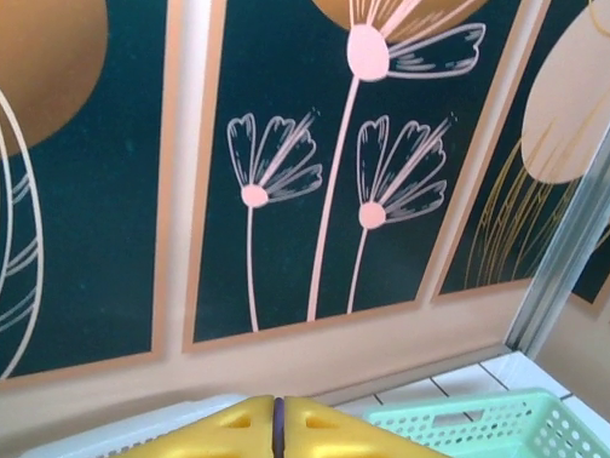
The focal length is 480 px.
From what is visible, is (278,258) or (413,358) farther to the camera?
(413,358)

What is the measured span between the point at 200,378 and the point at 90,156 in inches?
10.87

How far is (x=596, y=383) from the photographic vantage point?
0.744m

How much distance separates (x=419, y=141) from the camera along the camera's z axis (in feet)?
1.673

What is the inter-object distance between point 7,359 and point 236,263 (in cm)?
21.8

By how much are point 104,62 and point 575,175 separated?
631 millimetres

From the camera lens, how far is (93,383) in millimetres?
445

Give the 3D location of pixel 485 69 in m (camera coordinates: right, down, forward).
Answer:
(0.186, -0.164, 0.510)

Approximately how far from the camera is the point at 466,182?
58.1 cm

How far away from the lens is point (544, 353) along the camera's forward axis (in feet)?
2.659

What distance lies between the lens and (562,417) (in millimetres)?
559

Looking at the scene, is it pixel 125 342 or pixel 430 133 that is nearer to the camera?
pixel 125 342

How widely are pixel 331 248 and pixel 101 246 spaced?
0.782ft

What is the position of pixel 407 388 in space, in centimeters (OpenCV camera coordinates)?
(14.0, 21.9, 66.0)

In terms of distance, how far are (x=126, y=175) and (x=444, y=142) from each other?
1.103ft

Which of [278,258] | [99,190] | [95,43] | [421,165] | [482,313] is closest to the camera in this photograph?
[95,43]

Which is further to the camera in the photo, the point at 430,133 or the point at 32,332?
the point at 430,133

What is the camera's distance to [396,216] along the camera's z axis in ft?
1.799

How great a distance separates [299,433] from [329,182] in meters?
0.410

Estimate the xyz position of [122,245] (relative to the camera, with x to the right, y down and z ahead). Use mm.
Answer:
(-154, 14, 396)

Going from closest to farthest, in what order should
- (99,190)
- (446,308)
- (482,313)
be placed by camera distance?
(99,190), (446,308), (482,313)

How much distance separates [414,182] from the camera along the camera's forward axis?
0.537 m

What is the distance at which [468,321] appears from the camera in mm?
741
